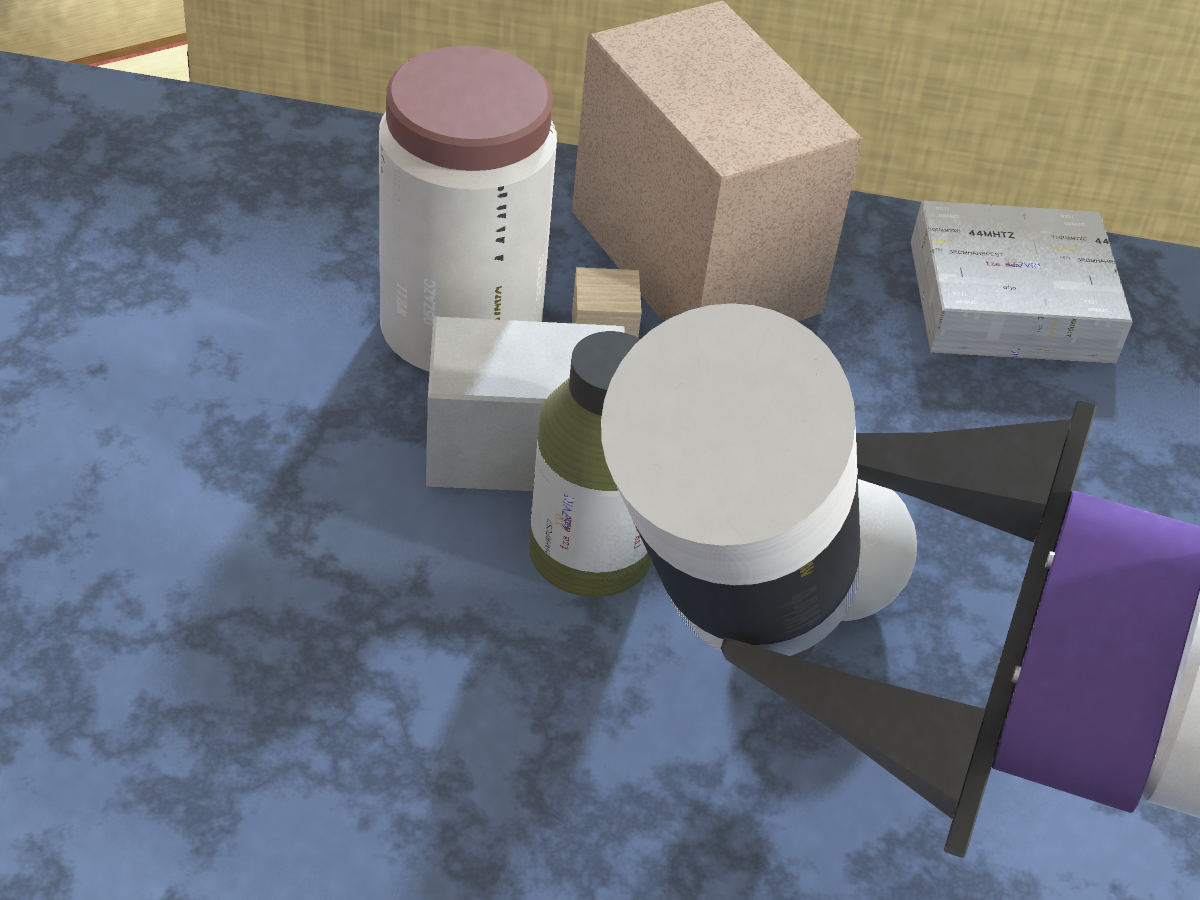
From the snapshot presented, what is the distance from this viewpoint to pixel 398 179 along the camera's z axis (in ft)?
2.327

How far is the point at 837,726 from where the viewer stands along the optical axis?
52.0 cm

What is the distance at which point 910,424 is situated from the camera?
782mm

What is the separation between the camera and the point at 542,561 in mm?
703

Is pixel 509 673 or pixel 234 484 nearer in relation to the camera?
pixel 509 673

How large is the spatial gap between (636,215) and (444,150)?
13.5cm

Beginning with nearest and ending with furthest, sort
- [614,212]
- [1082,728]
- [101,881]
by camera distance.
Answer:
[1082,728], [101,881], [614,212]

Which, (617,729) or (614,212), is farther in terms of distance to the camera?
(614,212)

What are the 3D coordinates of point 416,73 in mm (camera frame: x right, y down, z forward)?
(-71, -145, 713)

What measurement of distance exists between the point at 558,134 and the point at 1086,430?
0.847 m

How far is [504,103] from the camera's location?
70.4 cm

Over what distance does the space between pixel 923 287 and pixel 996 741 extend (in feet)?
1.175

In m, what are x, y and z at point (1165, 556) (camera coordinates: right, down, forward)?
(0.155, 0.029, 0.509)

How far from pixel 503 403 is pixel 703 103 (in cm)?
16.0

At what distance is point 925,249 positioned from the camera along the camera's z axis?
83.3cm

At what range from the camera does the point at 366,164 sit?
2.858 ft

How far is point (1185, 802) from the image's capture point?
0.498 metres

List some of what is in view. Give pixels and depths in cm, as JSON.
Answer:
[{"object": "block", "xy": [607, 298], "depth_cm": 78.0}, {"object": "box", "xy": [711, 165], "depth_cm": 73.3}]
